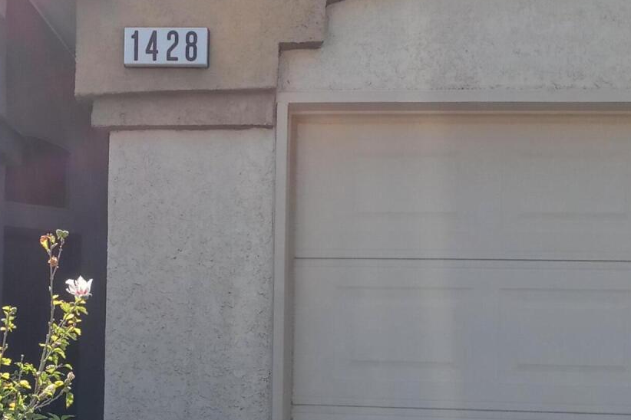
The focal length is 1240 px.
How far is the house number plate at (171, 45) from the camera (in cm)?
424.6
